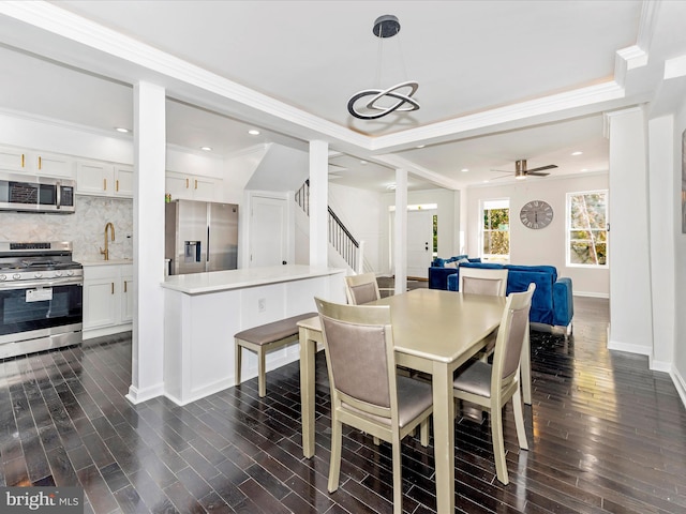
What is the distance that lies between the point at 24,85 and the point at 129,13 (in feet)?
6.19

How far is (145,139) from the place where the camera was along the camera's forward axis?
106 inches

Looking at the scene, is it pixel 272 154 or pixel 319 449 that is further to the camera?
pixel 272 154

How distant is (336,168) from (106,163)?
3775 mm

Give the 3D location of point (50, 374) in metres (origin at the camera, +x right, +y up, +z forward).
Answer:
(-2.71, -1.09, 3.16)

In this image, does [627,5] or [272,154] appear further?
[272,154]

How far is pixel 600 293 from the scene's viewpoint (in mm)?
7188

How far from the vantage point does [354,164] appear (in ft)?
20.7

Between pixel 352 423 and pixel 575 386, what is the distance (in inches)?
92.5

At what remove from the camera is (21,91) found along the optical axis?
3.29 m

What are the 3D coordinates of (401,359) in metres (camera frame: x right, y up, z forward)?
(0.28, -0.48, 1.61)

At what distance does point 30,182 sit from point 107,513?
392cm

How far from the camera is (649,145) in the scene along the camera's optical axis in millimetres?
3293

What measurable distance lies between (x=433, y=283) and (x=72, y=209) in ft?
17.2

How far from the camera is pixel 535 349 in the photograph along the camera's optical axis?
391 cm

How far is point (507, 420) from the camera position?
2.41m

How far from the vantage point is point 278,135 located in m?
4.52

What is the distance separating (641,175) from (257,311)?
4231mm

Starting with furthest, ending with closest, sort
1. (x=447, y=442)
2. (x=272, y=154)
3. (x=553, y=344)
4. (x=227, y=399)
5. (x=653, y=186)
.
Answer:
(x=272, y=154) > (x=553, y=344) > (x=653, y=186) > (x=227, y=399) > (x=447, y=442)

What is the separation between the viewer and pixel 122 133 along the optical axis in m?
4.51

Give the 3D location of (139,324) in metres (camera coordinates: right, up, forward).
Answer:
(-1.62, -0.54, 2.72)

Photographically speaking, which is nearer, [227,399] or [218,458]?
[218,458]

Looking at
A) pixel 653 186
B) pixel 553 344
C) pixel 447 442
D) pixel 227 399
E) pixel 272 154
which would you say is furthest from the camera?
pixel 272 154
